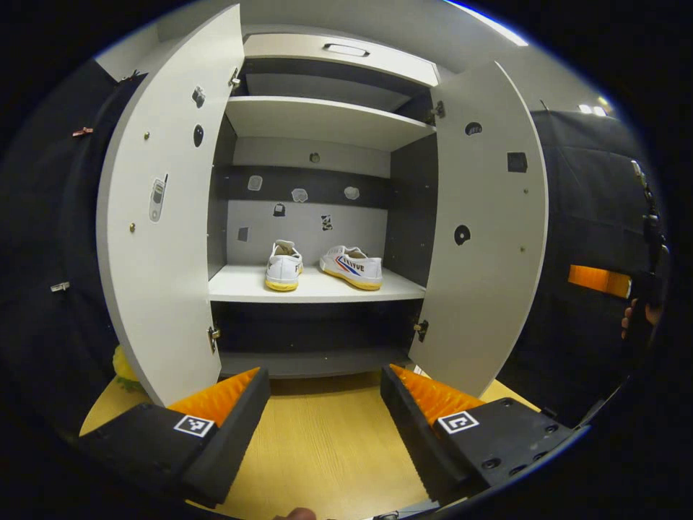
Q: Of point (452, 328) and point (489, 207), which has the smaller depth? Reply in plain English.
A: Of point (452, 328) and point (489, 207), nearest the camera position is point (489, 207).
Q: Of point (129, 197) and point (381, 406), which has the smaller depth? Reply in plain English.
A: Of point (129, 197) and point (381, 406), nearest the camera position is point (129, 197).
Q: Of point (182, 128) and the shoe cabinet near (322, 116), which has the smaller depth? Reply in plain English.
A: Of point (182, 128) and the shoe cabinet near (322, 116), nearest the camera position is point (182, 128).
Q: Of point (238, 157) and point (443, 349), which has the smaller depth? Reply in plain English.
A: Of point (238, 157) and point (443, 349), nearest the camera position is point (443, 349).
